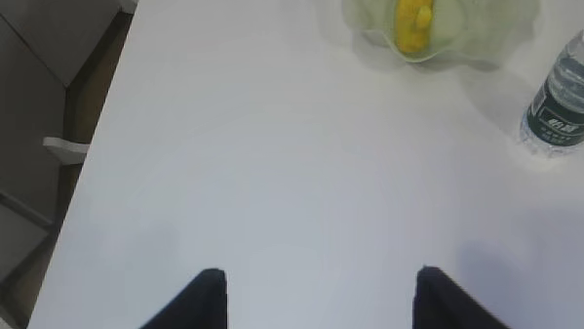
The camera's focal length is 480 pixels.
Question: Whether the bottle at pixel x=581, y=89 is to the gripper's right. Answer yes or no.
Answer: yes

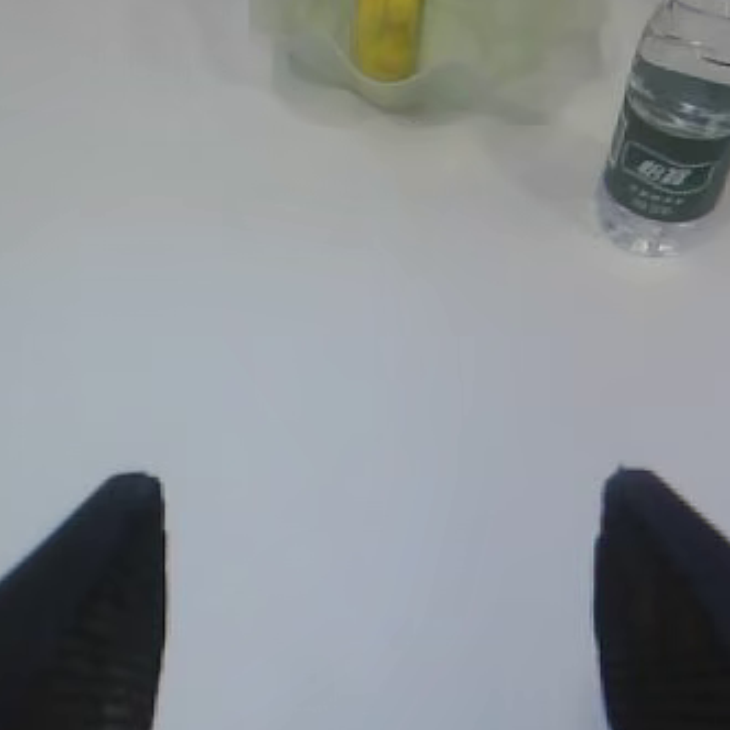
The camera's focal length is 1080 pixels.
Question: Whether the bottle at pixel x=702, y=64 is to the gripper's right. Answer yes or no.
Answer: yes

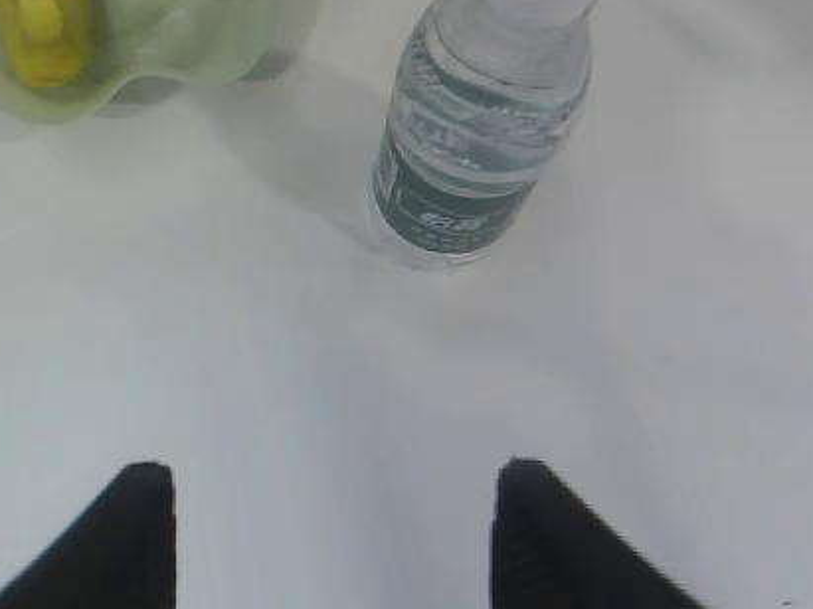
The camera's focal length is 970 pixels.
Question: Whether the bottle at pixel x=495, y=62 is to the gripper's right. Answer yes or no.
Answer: yes

